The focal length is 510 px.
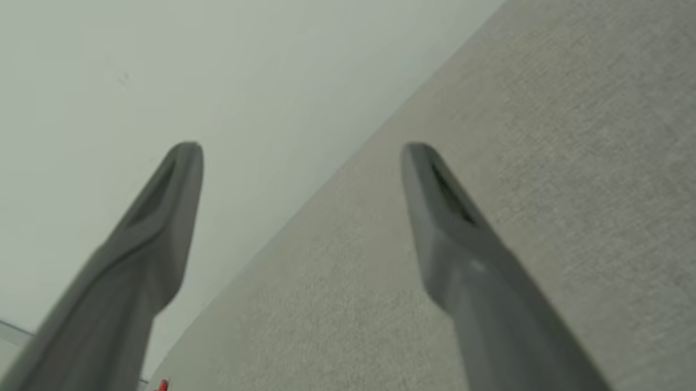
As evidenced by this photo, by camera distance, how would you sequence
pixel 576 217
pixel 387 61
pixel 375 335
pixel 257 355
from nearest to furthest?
pixel 576 217, pixel 375 335, pixel 257 355, pixel 387 61

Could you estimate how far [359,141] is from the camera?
69.6 centimetres

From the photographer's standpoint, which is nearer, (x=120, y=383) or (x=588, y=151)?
(x=120, y=383)

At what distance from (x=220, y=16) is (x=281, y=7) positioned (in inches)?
3.03

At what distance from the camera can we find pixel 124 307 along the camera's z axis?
0.238 ft

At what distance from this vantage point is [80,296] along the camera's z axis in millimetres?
71

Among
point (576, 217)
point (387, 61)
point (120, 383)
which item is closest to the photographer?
point (120, 383)

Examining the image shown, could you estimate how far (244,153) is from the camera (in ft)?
2.35

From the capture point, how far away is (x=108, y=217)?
81.0 centimetres

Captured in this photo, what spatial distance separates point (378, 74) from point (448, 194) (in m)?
0.56

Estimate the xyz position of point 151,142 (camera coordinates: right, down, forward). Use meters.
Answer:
(-0.287, -0.077, 0.709)

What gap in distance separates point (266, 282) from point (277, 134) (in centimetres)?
25.2

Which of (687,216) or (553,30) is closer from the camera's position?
(687,216)

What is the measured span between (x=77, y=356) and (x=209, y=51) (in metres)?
0.60

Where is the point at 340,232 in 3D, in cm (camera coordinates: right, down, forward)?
(-0.7, 2.9, 42.7)

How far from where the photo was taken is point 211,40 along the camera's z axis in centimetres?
60.2

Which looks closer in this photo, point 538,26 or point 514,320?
point 514,320

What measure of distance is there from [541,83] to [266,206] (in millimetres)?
544

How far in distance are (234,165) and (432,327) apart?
0.51 m

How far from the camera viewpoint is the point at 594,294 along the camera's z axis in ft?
0.70

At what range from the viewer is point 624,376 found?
0.19 m

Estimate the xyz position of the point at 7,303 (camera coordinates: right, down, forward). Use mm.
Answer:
(-686, 221, 974)

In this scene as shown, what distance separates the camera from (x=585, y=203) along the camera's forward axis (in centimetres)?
23.6
